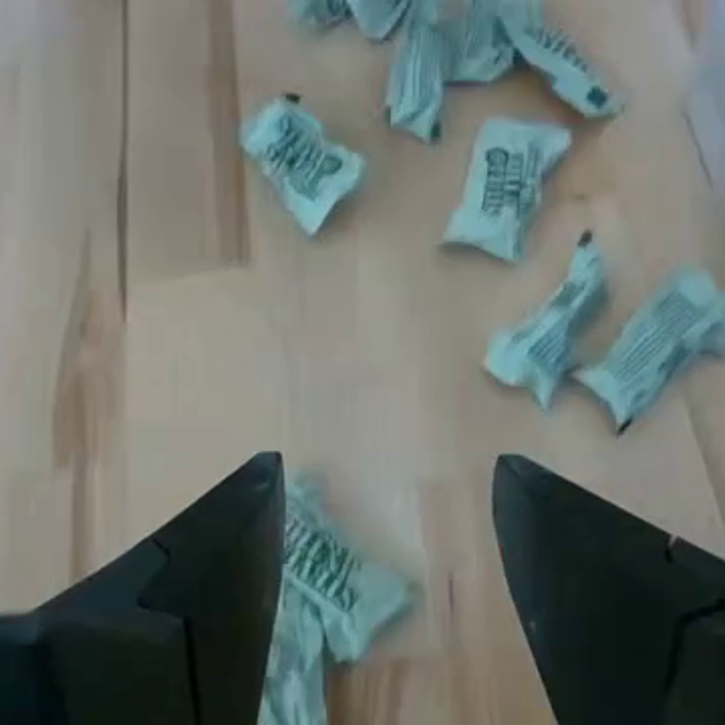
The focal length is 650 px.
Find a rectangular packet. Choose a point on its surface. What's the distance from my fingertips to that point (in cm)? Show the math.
Where the fingertips would meet: pixel (392, 482), depth ≈ 11.0 cm
Rectangular packet: pixel (520, 148), depth ≈ 23.0 cm
Forward = object depth − fingertip depth = 23.0 − 11.0 = 12.0 cm
Right of the fingertips ≈ 5.7 cm
Down from the fingertips ≈ -9.7 cm
Total distance = √(forward² + right² + down²) = √(12.0² + 5.7² + (-9.7)²) = 16.4 cm
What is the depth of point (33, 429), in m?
0.206
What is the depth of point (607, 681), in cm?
7.1
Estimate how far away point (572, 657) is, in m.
0.079
